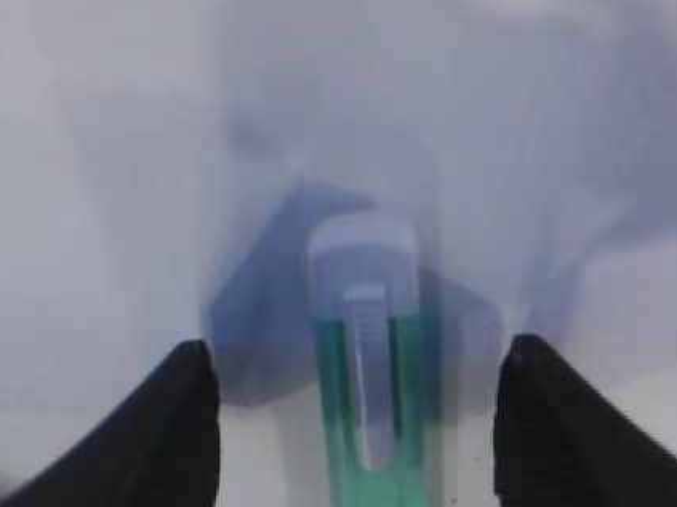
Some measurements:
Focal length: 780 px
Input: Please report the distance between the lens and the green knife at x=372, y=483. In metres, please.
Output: Roughly 0.122 metres
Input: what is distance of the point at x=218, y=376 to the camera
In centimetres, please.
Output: Roughly 12.9 centimetres
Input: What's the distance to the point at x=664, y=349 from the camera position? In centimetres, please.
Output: Roughly 12.2 centimetres
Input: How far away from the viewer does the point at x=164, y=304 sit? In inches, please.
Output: Roughly 4.8 inches
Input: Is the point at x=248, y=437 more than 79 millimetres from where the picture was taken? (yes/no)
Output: Yes
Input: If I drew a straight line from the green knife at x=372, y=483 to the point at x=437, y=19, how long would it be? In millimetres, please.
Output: Roughly 69 millimetres
